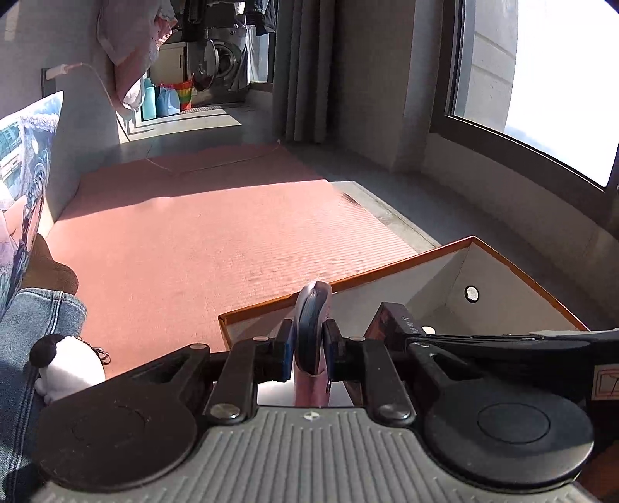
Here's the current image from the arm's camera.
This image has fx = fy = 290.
Q: What is the true 3D distance from the spot at pixel <375, 142> to the spot at pixel <204, 310>? Measure in millimetres.
A: approximately 804 millimeters
Q: closer one? the pink notebook @ <312, 329> / the spot at pixel <444, 146>
A: the pink notebook @ <312, 329>
Q: Could you estimate how far the spot at pixel <204, 310> is from the camera? Measure in millimetres.
A: approximately 355 millimeters
Q: Tell which is farther away: the spot at pixel <213, 66> or the spot at pixel <356, 136>.
A: the spot at pixel <213, 66>
Q: How far back from the lens is the spot at pixel <375, 142>? Measure in millimetres.
A: approximately 911 millimeters
Q: whats closer to the camera the spot at pixel <460, 165> or the spot at pixel <142, 309>
A: the spot at pixel <142, 309>
